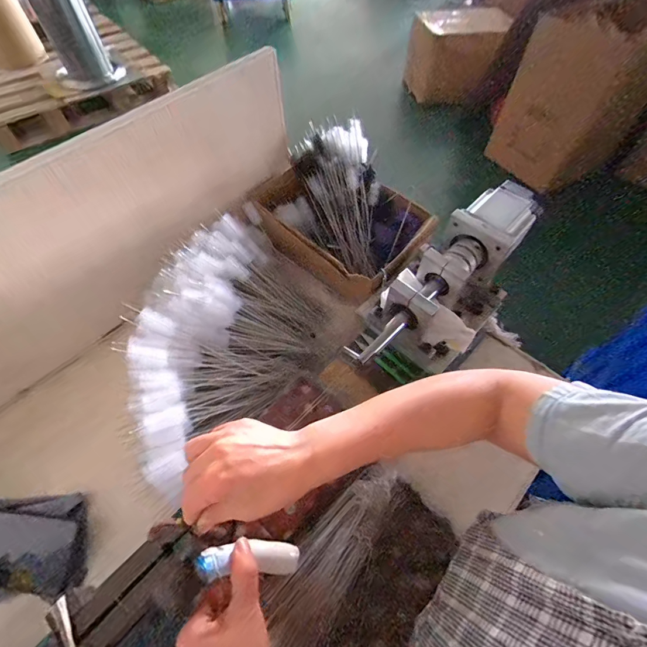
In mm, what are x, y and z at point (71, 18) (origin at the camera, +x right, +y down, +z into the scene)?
(-1410, -1704, 1996)

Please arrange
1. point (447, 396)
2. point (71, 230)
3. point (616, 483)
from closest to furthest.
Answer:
point (616, 483) < point (447, 396) < point (71, 230)

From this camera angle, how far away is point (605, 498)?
24.3 cm

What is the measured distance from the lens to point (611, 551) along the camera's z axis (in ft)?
0.707

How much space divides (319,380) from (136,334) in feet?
0.769

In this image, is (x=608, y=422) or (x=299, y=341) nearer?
(x=608, y=422)

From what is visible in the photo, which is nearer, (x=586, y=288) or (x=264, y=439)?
(x=264, y=439)

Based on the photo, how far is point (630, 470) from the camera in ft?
0.751

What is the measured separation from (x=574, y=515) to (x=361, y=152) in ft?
1.926

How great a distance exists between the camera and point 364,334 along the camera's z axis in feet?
1.777

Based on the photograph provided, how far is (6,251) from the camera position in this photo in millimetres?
483

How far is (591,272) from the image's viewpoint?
38.9 cm

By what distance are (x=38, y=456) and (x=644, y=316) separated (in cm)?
84.7

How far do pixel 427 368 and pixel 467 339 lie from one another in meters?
0.067

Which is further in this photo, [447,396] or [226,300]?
[226,300]

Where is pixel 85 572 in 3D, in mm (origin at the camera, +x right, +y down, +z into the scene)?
(-286, 300, 429)

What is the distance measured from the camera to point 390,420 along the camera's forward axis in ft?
1.019

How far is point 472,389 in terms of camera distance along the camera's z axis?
31.8 centimetres

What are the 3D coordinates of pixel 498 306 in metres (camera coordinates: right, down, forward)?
(0.262, -0.026, 0.534)

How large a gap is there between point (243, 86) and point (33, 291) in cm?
43.1

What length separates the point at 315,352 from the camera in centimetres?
56.2

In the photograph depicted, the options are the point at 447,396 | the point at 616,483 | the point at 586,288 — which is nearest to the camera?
the point at 616,483

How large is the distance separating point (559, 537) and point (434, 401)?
0.125 meters
